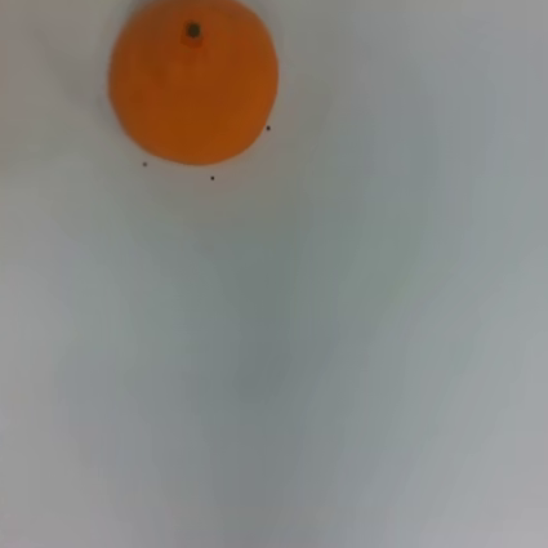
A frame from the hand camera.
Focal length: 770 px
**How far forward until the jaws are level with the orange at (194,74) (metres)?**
0.236

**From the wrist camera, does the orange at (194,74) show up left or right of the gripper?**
left

